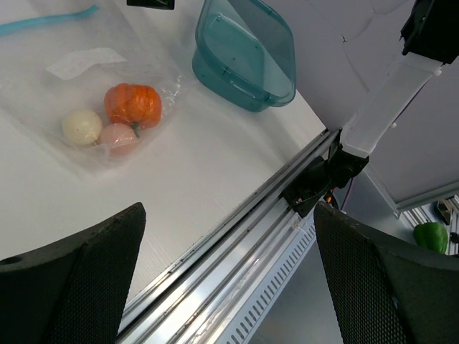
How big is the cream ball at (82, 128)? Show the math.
Actual span ≈ 4.9 cm
Endpoints: (82, 109), (82, 145)
Apparent span = 145 - 109 = 36 px
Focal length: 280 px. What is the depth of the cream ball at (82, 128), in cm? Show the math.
Depth = focal length * actual span / apparent span = 280 * 4.9 / 36 = 38.1 cm
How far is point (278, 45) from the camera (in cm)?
77.2
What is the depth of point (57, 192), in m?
0.346
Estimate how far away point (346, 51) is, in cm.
75.5
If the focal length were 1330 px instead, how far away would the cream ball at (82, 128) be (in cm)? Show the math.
Depth = focal length * actual span / apparent span = 1330 * 4.9 / 36 = 181.0 cm
